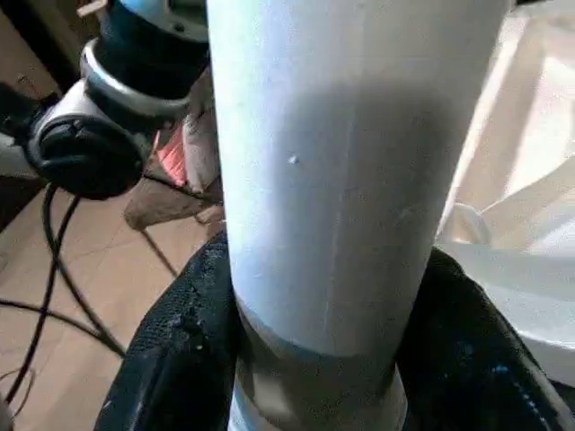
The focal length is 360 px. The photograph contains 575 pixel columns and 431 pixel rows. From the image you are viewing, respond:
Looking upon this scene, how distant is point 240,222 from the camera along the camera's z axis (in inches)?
2.41

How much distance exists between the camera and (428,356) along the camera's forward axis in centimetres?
6.6

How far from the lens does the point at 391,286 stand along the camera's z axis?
2.39 inches

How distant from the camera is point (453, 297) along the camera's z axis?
0.07m

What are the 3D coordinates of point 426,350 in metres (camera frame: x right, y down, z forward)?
(0.026, 0.025, 0.066)

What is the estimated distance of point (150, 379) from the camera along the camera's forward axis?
53 mm

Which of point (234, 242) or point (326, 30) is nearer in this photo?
point (326, 30)

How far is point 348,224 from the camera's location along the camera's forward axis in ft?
0.17

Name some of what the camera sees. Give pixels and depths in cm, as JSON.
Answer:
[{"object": "leg", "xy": [341, 180], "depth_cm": 4.9}]

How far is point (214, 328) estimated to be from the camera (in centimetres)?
6.3

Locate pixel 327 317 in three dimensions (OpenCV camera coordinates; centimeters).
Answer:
(0.7, 1.7, 6.2)

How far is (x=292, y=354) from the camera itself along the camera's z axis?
0.222 feet

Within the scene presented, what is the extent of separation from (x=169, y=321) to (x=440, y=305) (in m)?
0.05

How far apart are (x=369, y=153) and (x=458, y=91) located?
0.046 feet

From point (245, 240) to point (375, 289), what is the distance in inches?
0.93

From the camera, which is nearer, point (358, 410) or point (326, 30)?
point (326, 30)

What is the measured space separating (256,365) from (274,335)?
12mm

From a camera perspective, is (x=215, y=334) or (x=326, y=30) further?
(x=215, y=334)
